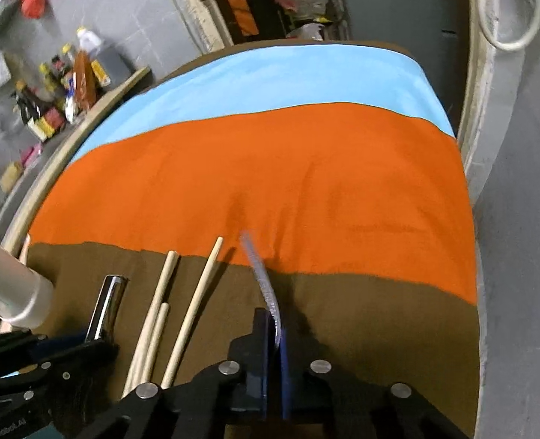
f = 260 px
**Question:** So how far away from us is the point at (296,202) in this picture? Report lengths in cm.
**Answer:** 16.8 cm

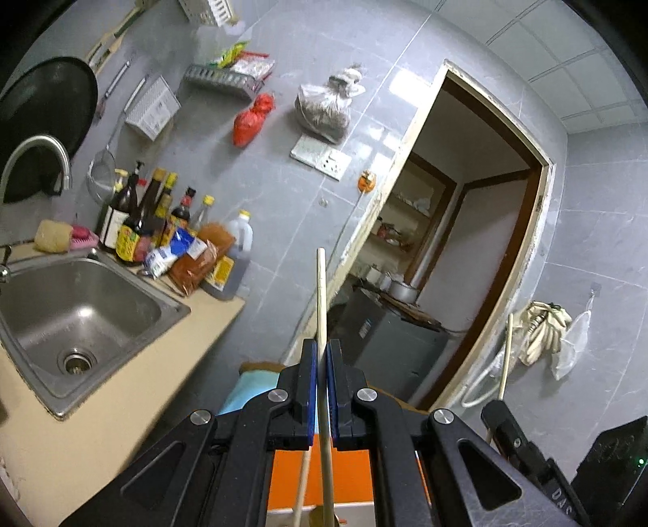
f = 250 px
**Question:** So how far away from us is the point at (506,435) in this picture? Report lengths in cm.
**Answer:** 10.1 cm

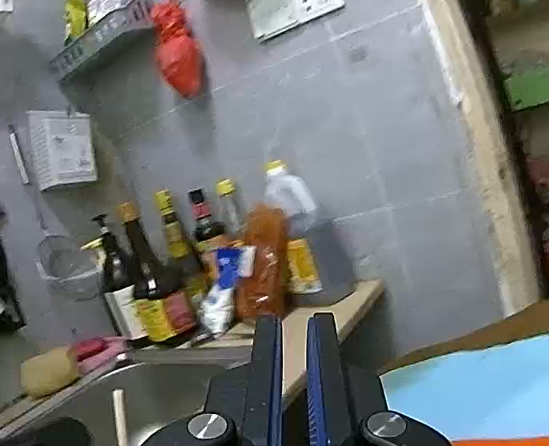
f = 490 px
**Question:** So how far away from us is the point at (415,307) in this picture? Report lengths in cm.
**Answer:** 84.1 cm

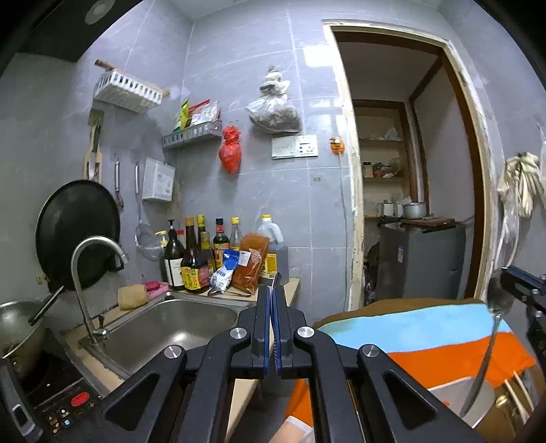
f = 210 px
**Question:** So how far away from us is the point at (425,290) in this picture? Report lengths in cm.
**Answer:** 100.2 cm

